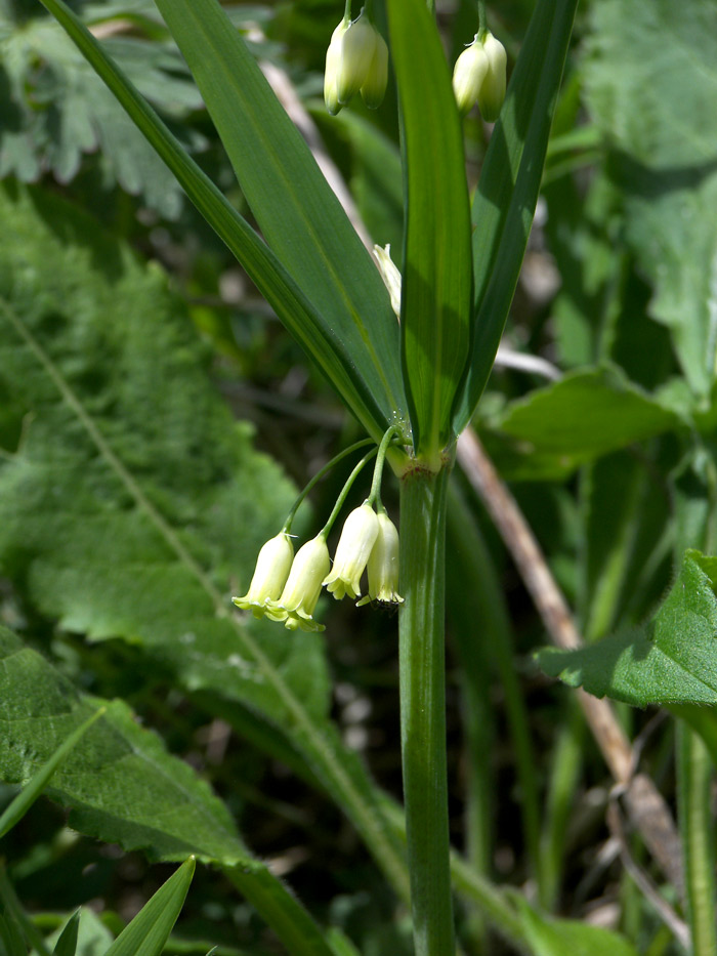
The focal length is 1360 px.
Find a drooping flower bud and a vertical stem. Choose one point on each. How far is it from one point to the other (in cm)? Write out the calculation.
Drooping flower bud: at (352, 552), depth ≈ 18.6 cm
Vertical stem: at (424, 709), depth ≈ 19.0 cm
Gap across the image ≈ 2.4 cm
Depth gap = 19.0 − 18.6 = 0.4 cm
Straight-line distance = √(gap across the image² + depth gap²) = √(2.4² + 0.4²) = 2.4 cm
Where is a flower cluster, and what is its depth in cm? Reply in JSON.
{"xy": [315, 571], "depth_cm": 18.9}
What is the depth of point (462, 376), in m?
0.189
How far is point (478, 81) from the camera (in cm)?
19.7
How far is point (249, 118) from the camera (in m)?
0.187
